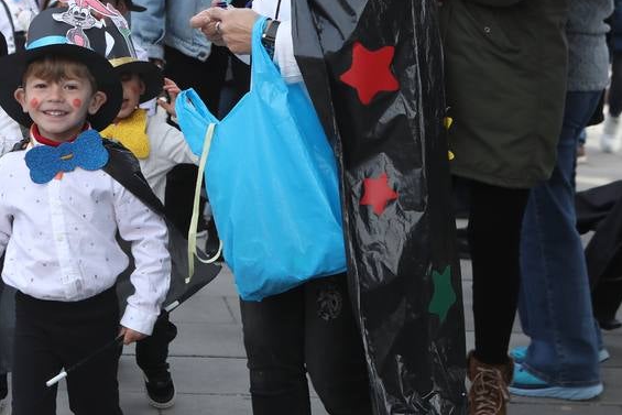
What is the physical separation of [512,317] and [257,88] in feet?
5.35

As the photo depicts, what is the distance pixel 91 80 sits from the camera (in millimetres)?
4181

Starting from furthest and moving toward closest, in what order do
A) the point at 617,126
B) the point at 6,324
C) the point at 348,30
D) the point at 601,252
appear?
the point at 617,126 > the point at 601,252 > the point at 6,324 > the point at 348,30

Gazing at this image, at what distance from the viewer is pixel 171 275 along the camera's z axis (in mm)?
4331

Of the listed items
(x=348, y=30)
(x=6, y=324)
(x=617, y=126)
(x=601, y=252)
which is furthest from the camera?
(x=617, y=126)

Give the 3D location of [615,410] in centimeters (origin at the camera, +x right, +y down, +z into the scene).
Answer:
(107, 71, 569)

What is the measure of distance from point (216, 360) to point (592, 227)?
1.88 metres

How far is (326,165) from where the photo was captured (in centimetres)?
366

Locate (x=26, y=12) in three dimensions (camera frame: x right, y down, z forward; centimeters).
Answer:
(-176, -121, 950)

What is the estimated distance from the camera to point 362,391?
388cm

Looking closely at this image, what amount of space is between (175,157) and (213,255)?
70cm

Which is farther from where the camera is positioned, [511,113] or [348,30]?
[511,113]

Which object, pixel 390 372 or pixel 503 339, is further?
pixel 503 339

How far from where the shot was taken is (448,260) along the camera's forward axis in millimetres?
3843

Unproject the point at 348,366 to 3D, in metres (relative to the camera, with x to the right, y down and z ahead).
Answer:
(0.09, 0.38, 3.82)

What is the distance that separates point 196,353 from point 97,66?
2.15 metres

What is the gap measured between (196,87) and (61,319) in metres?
1.97

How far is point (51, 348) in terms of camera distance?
4.11 m

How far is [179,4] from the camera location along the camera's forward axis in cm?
581

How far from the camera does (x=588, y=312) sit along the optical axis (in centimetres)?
565

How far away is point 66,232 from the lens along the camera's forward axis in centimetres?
409

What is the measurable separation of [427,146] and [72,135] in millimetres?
1022

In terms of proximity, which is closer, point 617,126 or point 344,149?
point 344,149
